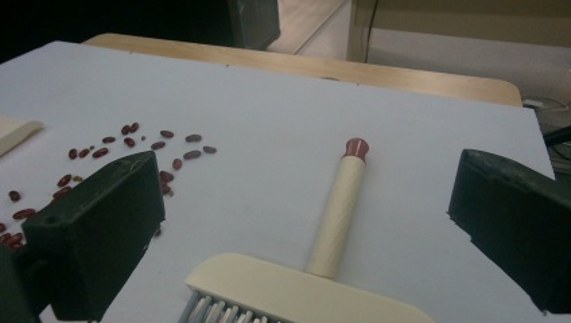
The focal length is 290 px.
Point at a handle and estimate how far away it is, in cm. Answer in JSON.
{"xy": [322, 267], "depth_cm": 19.8}
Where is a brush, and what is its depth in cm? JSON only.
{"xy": [248, 291], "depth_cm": 18.3}
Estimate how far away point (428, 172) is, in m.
0.271
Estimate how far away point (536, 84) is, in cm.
164.5
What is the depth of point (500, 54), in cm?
164.2
